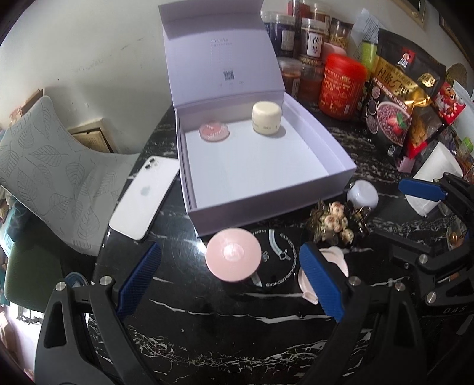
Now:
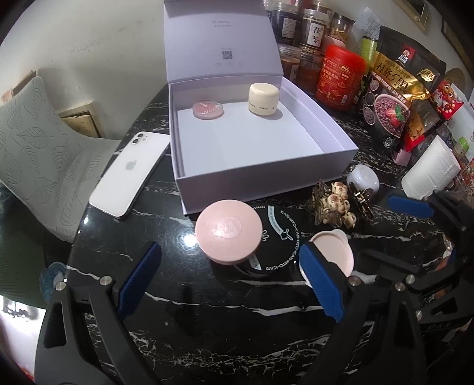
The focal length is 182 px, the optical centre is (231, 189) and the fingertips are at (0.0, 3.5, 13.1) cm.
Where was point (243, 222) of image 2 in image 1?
[245, 248]
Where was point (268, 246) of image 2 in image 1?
[268, 266]
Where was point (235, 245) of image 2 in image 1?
[239, 267]
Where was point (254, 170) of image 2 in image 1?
[258, 198]
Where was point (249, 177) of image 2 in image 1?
[254, 204]
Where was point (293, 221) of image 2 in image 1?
[291, 243]
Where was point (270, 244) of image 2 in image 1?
[270, 265]
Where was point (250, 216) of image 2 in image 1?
[251, 243]
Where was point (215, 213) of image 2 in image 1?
[222, 241]
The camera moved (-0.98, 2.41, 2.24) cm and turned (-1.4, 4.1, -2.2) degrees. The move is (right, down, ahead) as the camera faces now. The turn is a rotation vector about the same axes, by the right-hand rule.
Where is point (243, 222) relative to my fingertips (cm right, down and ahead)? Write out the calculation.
Match in image 1: (245, 248)
Lens distortion: too large to triangulate
Depth by eye ≈ 13.4 cm
Right of the camera = (x − centre x) × depth / focal length = (243 − 231) × 13.4 / 182 = 0.9 cm
Down from the camera = (y − centre y) × depth / focal length = (222 − 189) × 13.4 / 182 = 2.4 cm
Offset = (right, down, depth) − fingertips = (0.9, 2.4, 13.4) − (0.0, 3.5, 13.1) = (0.9, -1.1, 0.3) cm
Would closing now pinch that exact spot? maybe
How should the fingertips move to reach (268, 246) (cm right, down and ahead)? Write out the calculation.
Match in image 1: (268, 266)
Lens distortion: too large to triangulate
Depth by eye ≈ 14.7 cm
Right of the camera ≈ 3.2 cm
Down from the camera ≈ 4.8 cm
Offset = (right, down, depth) − fingertips = (3.2, 4.8, 14.7) − (0.0, 3.5, 13.1) = (3.2, 1.3, 1.6) cm
Would closing now pinch that exact spot? maybe
